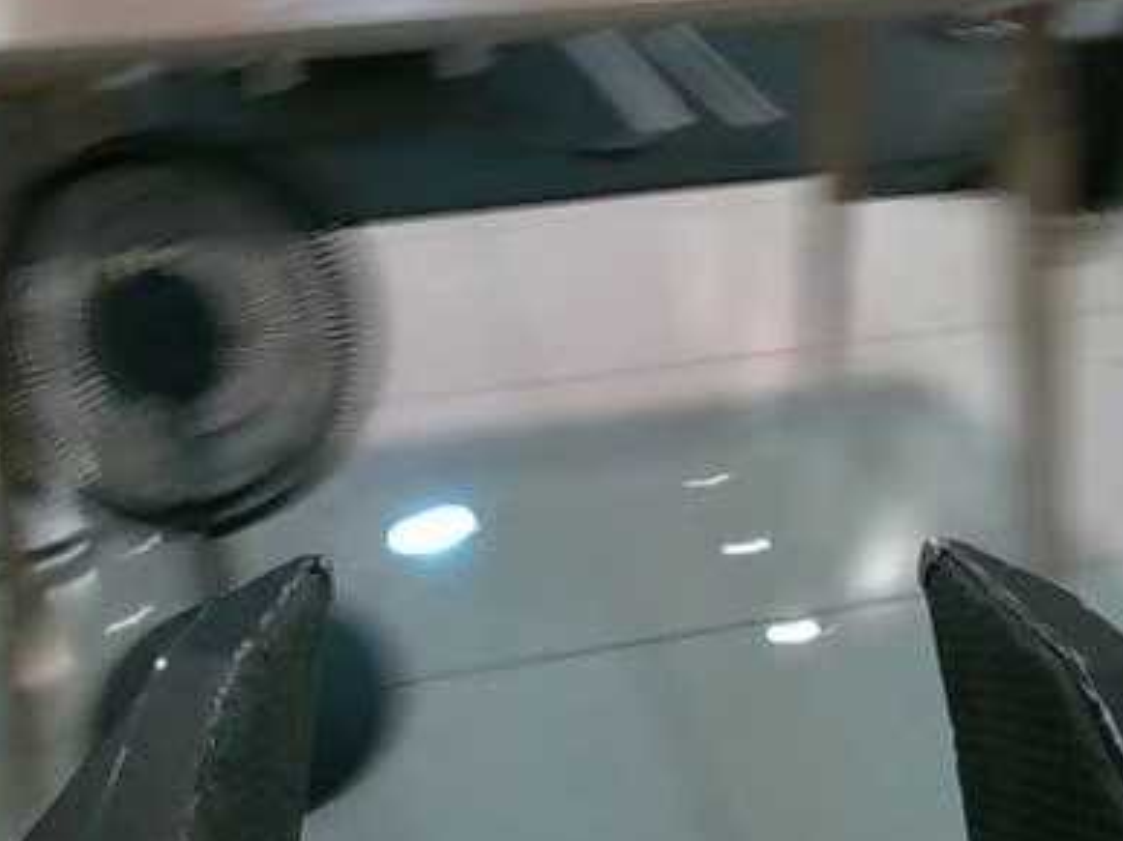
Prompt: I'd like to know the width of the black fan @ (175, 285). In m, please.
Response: 0.265

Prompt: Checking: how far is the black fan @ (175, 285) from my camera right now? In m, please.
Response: 0.873

